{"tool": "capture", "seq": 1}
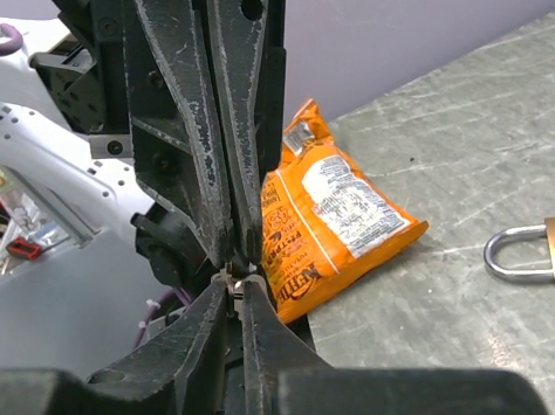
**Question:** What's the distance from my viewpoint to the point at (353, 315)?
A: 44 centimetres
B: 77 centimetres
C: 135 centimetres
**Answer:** A: 44 centimetres

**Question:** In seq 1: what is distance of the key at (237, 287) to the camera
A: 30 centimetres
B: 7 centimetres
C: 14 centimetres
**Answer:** C: 14 centimetres

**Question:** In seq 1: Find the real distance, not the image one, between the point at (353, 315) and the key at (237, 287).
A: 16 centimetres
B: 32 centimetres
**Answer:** B: 32 centimetres

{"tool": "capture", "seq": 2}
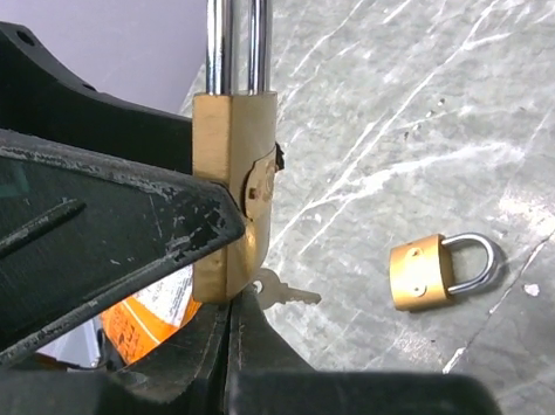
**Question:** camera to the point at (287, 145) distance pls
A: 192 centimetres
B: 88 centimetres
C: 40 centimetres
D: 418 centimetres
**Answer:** C: 40 centimetres

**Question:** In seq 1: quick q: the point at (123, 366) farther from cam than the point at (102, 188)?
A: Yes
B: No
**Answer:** B: No

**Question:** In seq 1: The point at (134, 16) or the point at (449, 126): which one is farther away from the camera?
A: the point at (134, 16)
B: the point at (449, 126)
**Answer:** B: the point at (449, 126)

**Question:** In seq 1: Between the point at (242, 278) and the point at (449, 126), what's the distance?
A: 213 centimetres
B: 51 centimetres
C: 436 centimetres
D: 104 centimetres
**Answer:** B: 51 centimetres

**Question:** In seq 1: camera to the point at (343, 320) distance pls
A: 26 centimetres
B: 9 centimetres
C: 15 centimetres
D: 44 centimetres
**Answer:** D: 44 centimetres

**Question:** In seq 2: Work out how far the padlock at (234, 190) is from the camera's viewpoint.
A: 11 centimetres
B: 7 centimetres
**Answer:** A: 11 centimetres

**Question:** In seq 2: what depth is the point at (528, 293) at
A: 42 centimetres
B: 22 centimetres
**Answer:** B: 22 centimetres

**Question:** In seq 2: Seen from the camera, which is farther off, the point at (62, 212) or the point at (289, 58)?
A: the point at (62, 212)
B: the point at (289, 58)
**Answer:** B: the point at (289, 58)

